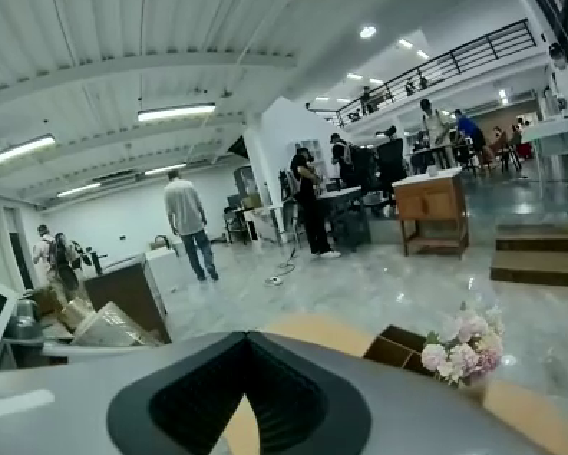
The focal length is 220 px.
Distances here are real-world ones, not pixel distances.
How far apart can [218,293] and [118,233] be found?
3.355 meters

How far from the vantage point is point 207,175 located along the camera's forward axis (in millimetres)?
4779

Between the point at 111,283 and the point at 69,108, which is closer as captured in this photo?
the point at 111,283

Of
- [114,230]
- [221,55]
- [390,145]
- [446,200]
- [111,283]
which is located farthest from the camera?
[114,230]

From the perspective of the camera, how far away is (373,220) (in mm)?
2803

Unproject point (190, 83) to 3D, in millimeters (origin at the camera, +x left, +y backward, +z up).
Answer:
(1259, -2523, 2045)

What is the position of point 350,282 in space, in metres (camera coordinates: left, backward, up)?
(-0.630, -1.999, -0.505)

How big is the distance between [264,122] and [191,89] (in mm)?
1802

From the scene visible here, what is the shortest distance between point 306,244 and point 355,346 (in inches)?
117.02

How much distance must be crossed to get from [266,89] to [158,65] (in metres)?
1.982

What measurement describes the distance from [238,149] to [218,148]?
1.582 ft

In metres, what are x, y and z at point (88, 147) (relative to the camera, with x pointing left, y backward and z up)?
(3.273, -2.643, 1.400)

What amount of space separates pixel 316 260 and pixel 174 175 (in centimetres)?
220.6

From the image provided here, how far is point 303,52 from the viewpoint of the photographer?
2.484 metres

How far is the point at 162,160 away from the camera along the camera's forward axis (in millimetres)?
4273

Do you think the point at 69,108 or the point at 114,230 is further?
the point at 114,230

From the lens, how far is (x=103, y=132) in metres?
2.701

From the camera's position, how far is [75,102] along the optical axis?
170.4 centimetres

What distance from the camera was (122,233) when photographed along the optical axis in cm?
402.3

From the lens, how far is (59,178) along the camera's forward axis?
10.337 ft

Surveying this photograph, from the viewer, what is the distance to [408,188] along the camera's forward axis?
1.915 metres

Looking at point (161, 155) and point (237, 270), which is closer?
point (237, 270)

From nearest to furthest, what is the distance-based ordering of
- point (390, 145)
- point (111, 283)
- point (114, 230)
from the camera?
point (111, 283)
point (390, 145)
point (114, 230)
